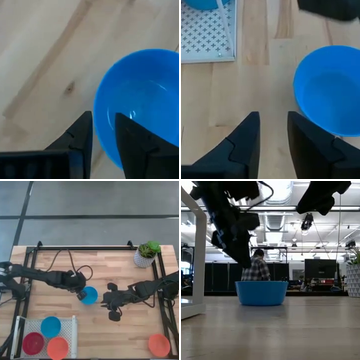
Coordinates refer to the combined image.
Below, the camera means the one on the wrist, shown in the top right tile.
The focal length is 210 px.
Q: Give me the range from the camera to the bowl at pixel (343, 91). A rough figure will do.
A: 30 cm
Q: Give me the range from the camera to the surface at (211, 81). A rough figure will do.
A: 30 cm
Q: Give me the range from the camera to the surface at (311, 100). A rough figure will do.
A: 29 cm
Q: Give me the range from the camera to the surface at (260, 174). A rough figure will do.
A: 26 cm
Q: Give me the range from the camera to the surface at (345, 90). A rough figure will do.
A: 30 cm
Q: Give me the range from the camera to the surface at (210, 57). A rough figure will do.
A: 32 cm
